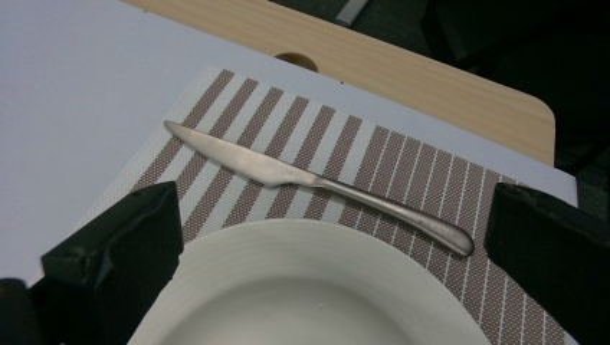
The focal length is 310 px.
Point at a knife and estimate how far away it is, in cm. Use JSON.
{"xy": [261, 168], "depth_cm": 21.9}
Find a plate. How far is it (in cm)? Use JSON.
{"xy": [282, 281], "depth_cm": 16.5}
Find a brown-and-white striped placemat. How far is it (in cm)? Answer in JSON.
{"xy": [236, 108], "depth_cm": 24.5}
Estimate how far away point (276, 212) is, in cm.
20.8
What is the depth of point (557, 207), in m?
0.072
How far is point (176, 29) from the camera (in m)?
0.284
